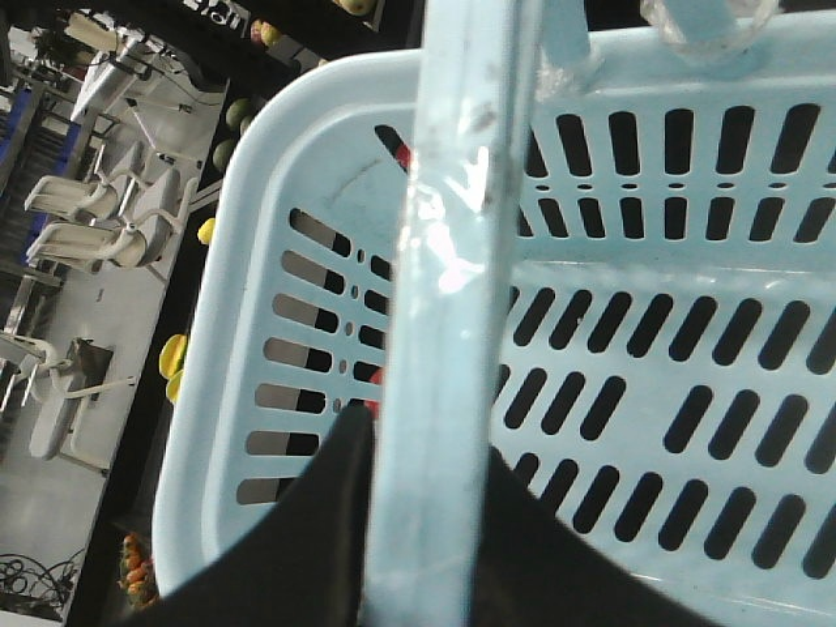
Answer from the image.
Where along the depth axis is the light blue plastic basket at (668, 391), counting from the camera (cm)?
29.4 centimeters.
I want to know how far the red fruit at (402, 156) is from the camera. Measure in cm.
25.1 centimeters.
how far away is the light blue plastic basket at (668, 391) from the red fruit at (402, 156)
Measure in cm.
16.0 centimeters.
